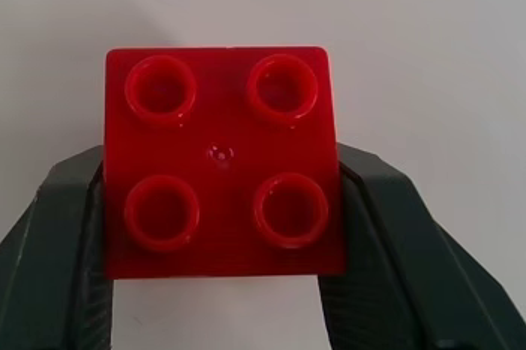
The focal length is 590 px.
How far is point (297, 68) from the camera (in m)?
0.081
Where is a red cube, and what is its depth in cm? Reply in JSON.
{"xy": [222, 172], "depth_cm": 8.0}
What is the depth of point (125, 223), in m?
0.079
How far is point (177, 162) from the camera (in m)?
0.080
